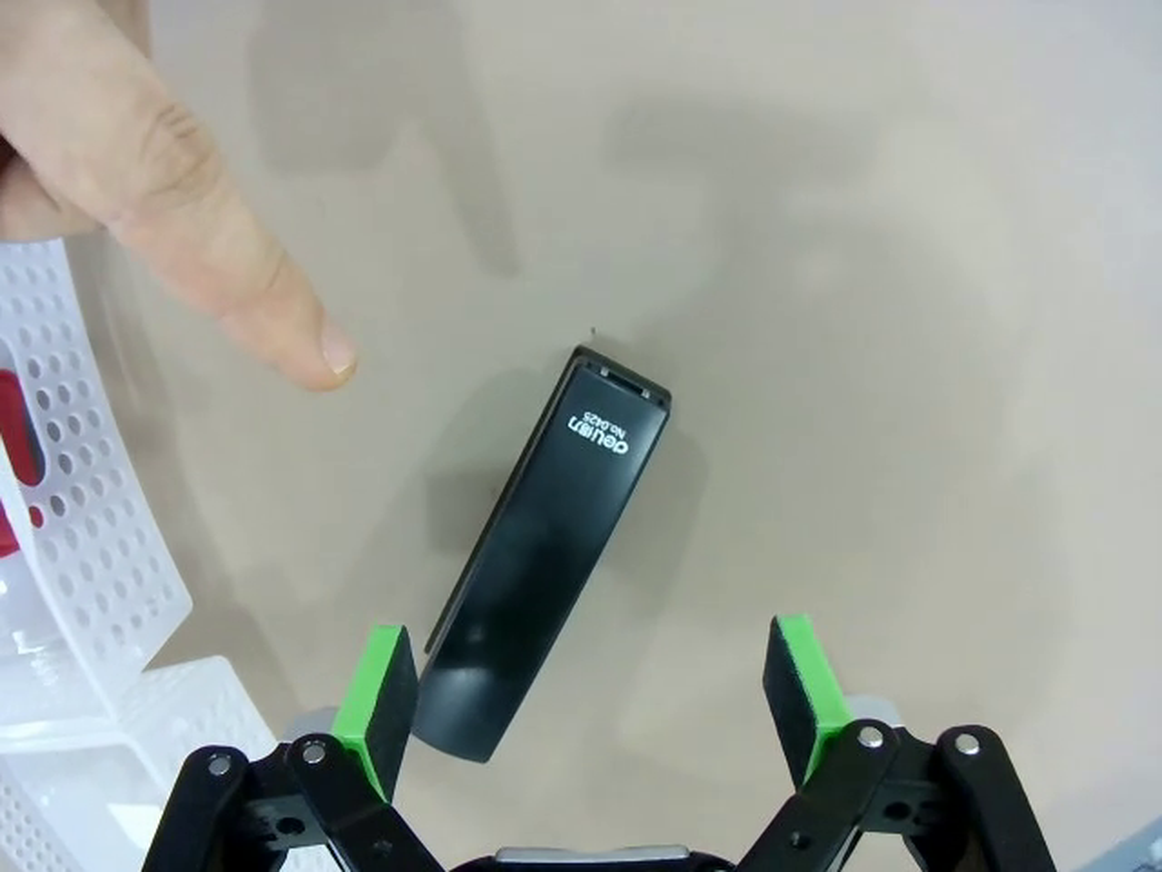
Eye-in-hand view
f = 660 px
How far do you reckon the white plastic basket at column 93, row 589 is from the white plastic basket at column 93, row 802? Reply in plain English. They're about 22.8 cm apart.
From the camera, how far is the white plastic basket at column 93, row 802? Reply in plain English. Depth: 26.9 cm.
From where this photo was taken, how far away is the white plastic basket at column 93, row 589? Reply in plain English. 17.0 cm or so.
